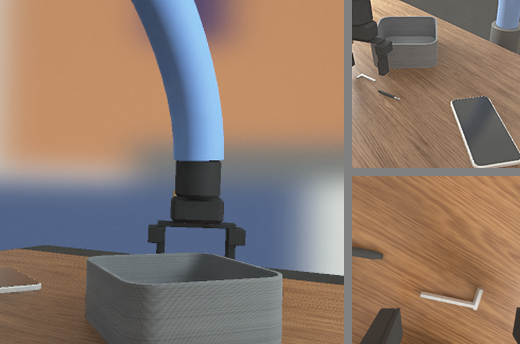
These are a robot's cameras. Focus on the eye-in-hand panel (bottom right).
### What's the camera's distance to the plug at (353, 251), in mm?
102 millimetres

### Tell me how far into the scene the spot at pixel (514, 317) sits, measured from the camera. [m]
0.119 metres

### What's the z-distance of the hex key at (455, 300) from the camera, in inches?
4.4 inches

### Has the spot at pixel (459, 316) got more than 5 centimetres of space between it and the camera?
yes

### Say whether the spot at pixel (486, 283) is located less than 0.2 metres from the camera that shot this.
yes

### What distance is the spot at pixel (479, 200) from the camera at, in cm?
9.6 centimetres

